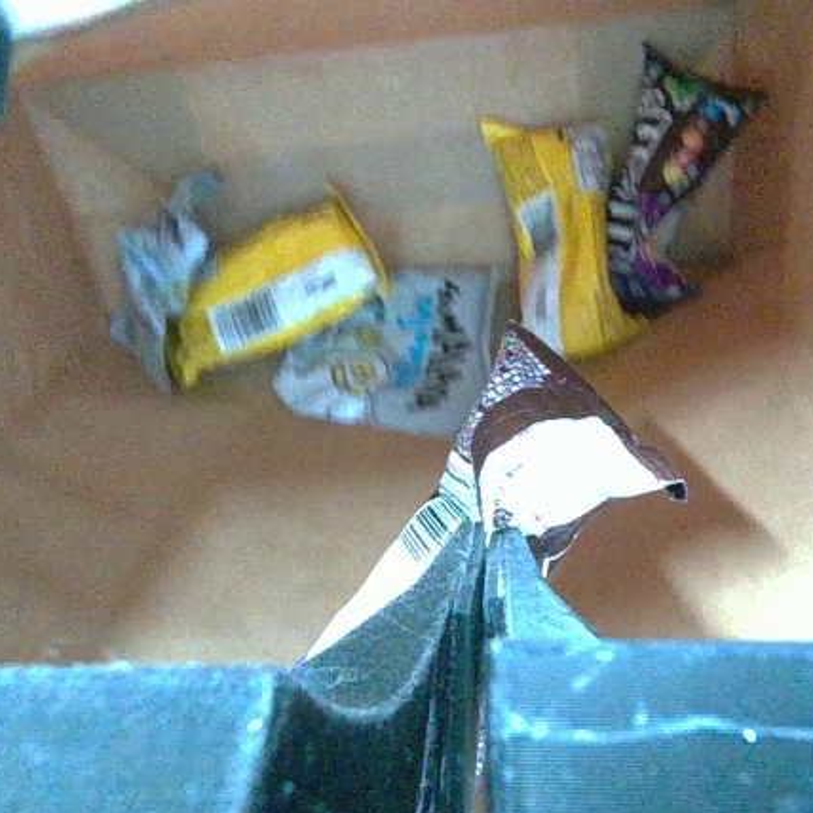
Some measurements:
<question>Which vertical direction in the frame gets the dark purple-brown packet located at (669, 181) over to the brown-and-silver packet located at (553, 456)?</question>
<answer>Down</answer>
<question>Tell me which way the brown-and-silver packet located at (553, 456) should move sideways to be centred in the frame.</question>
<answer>Left</answer>
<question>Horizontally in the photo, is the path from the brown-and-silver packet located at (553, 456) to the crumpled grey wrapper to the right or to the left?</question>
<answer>Left</answer>
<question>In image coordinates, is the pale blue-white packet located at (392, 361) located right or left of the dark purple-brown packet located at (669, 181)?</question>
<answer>Left</answer>
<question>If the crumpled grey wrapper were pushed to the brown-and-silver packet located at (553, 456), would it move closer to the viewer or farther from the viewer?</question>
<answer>Closer</answer>
